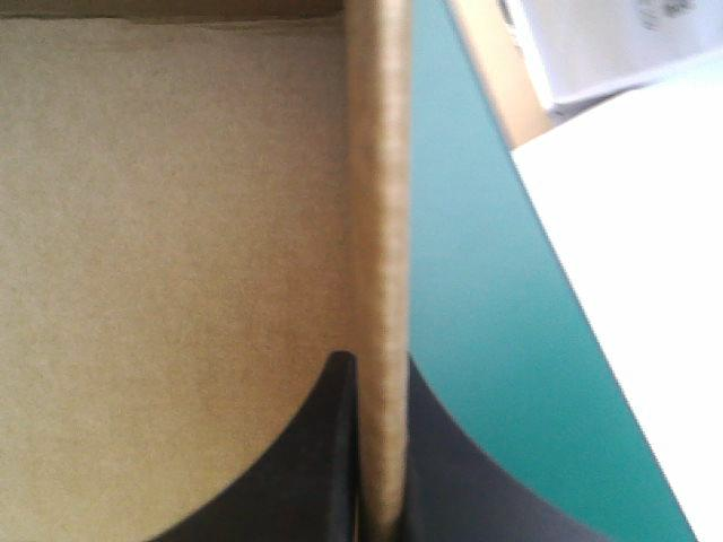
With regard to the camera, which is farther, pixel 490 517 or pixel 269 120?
pixel 269 120

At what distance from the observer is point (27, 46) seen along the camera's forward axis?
15.2 centimetres

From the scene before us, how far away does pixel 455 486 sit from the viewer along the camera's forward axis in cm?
7.1

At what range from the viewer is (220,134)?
0.153 m

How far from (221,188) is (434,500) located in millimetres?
111

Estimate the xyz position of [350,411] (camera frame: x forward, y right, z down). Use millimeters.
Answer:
(92, -2, 28)

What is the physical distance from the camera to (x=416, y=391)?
3.88 inches

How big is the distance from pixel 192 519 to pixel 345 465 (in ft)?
0.077

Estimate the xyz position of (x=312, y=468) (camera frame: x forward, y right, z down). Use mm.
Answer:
(76, -6, 30)

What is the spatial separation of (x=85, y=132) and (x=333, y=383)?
10.5cm

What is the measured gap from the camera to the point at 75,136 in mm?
155

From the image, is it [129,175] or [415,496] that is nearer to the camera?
[415,496]

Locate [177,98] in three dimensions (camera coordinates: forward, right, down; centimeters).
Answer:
(15.2, -4.9, -3.9)

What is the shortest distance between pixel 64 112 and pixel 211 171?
4.3 centimetres

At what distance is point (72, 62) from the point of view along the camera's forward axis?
0.152m

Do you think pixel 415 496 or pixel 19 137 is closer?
pixel 415 496

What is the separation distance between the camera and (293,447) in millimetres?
81

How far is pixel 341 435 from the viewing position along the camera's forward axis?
3.33 inches

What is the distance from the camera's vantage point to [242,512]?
0.065m

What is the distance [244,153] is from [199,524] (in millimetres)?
108

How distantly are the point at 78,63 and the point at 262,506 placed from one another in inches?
5.25
